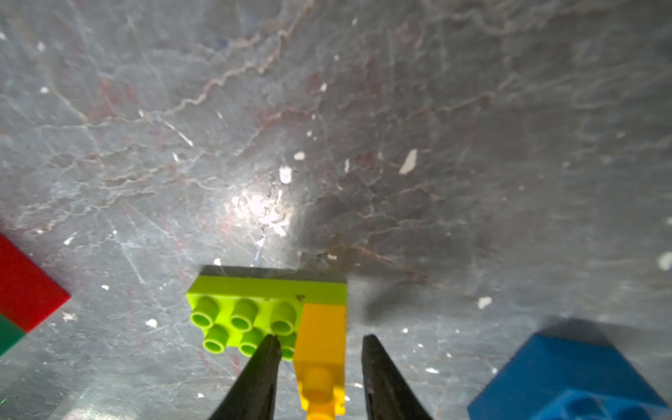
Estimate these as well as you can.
[request] From what the wrist cam shows, up or down to be dead-on the lime-green brick at <241, 309>?
[reply] up
[request] Relative to my fingertips, how far to the side is the blue brick at <563, 379>, in centimetres?
[reply] 8.2 to the right
[request] Operator question: is the lime-green brick at <241, 309> on the right of the gripper? (yes/no)
[reply] no
